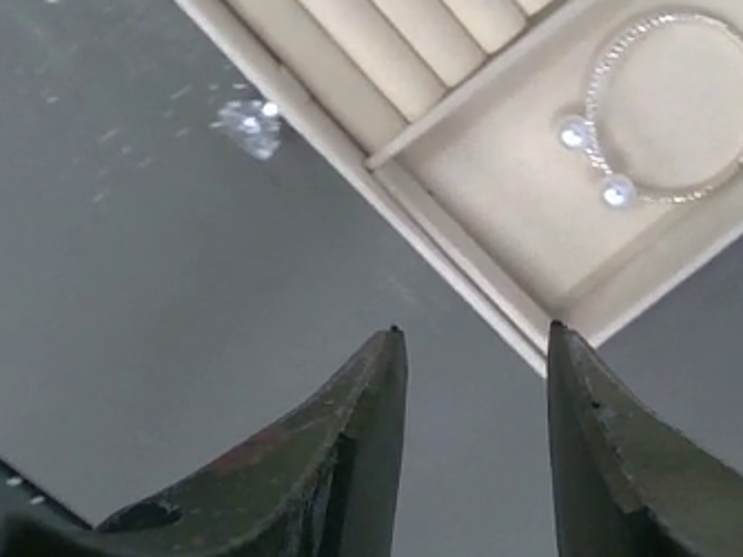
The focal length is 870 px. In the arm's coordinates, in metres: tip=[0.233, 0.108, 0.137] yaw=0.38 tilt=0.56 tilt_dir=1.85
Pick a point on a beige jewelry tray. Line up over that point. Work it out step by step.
Beige jewelry tray: pixel (477, 183)
Spot straight below the gripper: (455, 169)
Gap right in the picture ≈ 0.007 m
Gap up in the picture ≈ -0.004 m
Picture right, in the arm's axes = (cos(yaw), sin(yaw)) = (cos(0.38), sin(0.38)) = (0.929, 0.371)
Picture up, in the arm's axes = (-sin(yaw), cos(yaw)) = (-0.371, 0.929)
Move = gap right * picture right + gap up * picture up = 0.007 * (0.929, 0.371) + (-0.004) * (-0.371, 0.929) = (0.008, -0.001) m
Goal = tip + move = (0.233, 0.108) + (0.008, -0.001) = (0.241, 0.107) m
Distance to move = sqrt(0.008^2 + (-0.001)^2) = 0.008 m
Lined up to begin with (within 0.02 m)? 0.008 < 0.02, so yes
